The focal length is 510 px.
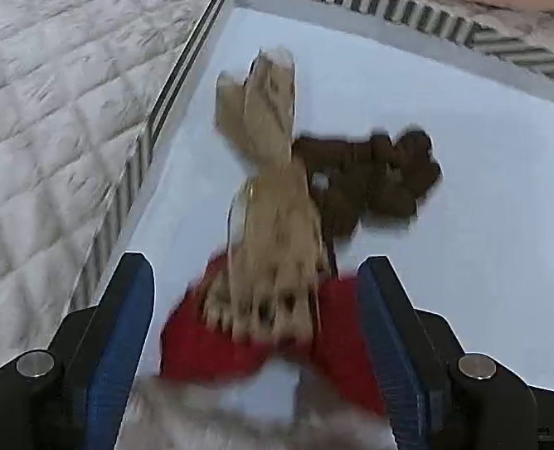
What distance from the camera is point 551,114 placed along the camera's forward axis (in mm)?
287

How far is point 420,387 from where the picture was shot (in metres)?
0.079

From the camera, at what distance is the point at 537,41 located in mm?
327

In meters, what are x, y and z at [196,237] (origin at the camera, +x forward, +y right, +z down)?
(0.230, -0.036, 0.006)

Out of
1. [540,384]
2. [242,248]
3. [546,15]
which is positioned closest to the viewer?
[242,248]

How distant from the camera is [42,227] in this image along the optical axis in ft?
0.743

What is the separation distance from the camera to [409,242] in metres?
0.239

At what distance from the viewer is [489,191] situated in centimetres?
25.7

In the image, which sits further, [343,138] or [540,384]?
[343,138]

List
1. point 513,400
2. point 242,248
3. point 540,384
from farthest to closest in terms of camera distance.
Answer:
point 540,384, point 242,248, point 513,400

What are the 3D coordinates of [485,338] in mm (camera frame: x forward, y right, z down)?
(224, 97, 55)

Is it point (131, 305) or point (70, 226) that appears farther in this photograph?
point (70, 226)

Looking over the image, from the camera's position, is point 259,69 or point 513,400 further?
point 259,69

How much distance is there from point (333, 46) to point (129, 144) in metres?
0.131

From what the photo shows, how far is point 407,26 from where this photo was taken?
10.87 inches

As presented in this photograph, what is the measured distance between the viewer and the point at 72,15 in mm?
284

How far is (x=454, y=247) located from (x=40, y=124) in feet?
0.729

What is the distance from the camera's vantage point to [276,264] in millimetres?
184

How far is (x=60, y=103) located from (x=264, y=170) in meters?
0.131

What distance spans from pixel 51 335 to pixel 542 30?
0.380m

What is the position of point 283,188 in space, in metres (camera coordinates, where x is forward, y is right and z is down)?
(0.198, 0.002, -0.014)

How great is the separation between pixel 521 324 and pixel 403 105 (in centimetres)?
13.4

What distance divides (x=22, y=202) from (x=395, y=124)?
0.197 meters
